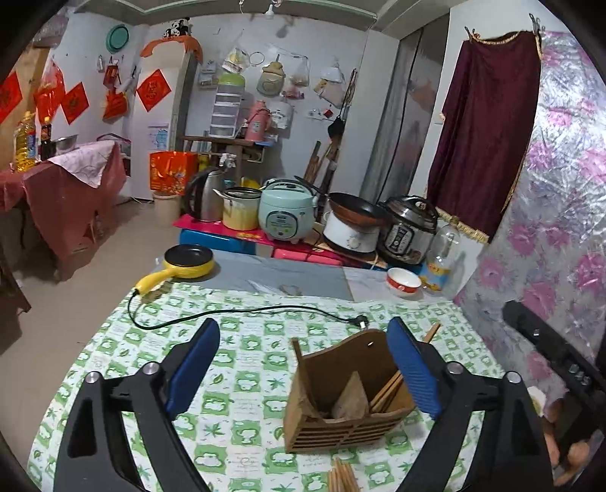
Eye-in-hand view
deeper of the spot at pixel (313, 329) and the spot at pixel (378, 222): The spot at pixel (378, 222).
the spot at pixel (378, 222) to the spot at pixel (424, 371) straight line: 32.0in.
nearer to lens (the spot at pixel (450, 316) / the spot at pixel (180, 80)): The spot at pixel (450, 316).
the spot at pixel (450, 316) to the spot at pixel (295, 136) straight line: 82.9in.
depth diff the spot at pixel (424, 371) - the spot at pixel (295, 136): -79.8in.
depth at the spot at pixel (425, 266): 29.8in.
